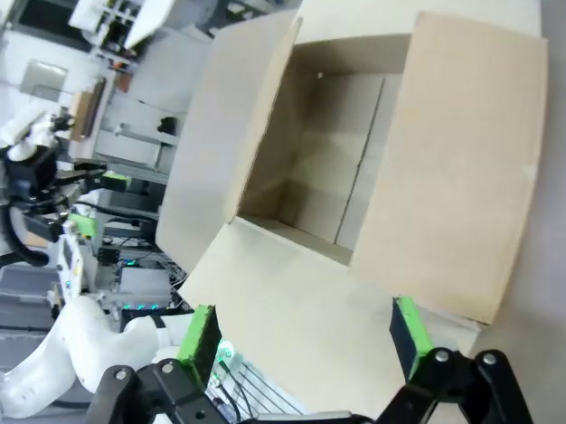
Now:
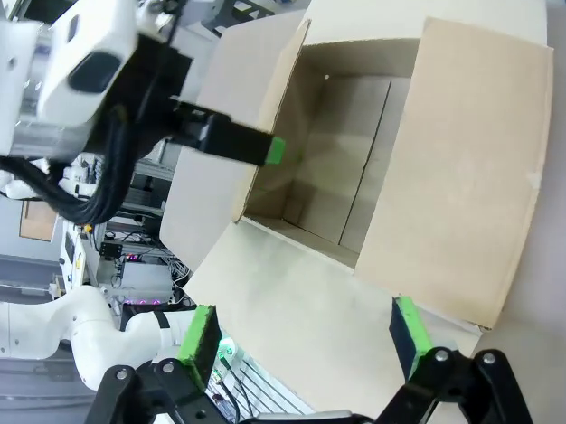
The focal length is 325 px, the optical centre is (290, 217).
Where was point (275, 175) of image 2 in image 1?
[269, 176]
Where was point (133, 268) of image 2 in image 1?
[131, 273]
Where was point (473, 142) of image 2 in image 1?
[467, 135]
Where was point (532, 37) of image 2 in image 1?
[525, 28]
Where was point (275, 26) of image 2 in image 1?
[267, 26]
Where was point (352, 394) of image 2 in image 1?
[350, 394]
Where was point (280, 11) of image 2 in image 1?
[273, 11]
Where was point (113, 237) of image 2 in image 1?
[110, 242]
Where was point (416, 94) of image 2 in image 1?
[408, 89]
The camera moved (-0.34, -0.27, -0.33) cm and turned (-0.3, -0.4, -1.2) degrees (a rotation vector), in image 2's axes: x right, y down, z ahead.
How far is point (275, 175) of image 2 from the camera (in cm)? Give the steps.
Same point in image 1: (269, 176)
Lens distortion: small
Corrected for the turn = (269, 176) rotated by (0.3, 0.4, 1.2) degrees = (272, 174)
Shift in x = 272 - 275 = -3 px, too small to triangulate
Estimated depth ≈ 48.0 cm
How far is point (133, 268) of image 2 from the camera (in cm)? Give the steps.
Same point in image 1: (131, 273)
Lens distortion: too large to triangulate
Estimated depth ≈ 210.6 cm
